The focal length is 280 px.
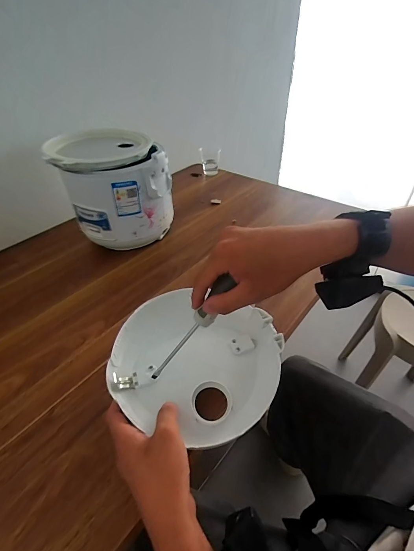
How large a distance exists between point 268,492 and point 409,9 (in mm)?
1173

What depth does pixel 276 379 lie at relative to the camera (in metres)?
0.340

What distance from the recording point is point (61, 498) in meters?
0.296

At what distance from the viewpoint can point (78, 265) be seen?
1.912 feet

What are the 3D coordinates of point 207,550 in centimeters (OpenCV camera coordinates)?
(0.1, 22.8, 23.5)

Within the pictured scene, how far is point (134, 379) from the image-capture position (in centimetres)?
34.9

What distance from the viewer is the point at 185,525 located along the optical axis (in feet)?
0.743

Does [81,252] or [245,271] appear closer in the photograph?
[245,271]

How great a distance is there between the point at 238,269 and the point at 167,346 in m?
0.181

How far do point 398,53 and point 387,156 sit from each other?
0.539 m

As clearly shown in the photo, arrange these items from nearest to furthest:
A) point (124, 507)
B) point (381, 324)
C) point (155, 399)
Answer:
point (124, 507) < point (155, 399) < point (381, 324)

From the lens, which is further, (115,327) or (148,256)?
(148,256)

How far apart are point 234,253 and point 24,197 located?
625 mm

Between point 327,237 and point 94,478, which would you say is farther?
point 94,478

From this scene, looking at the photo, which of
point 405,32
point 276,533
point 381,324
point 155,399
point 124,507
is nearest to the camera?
point 124,507

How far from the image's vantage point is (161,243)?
63.6 centimetres

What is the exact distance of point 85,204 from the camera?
0.536 m

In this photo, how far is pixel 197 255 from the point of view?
598mm

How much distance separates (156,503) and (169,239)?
0.496 meters

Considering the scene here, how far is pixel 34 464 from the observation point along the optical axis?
320 mm

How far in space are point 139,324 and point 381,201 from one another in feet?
4.363

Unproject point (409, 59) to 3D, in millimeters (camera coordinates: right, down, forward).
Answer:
(453, -483, 632)

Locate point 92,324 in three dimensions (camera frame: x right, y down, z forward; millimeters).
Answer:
(-189, 82, 467)
